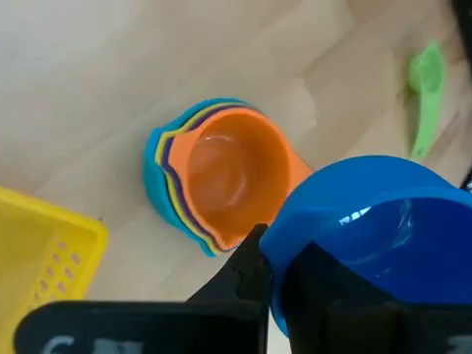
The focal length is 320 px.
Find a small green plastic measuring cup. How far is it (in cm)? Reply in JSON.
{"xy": [426, 65], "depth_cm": 36.1}
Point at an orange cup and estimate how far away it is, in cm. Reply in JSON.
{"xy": [240, 167], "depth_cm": 21.2}
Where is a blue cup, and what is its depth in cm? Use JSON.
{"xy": [417, 234], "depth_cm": 11.4}
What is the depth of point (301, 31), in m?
0.280
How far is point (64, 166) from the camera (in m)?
0.181
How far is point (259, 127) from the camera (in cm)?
18.5
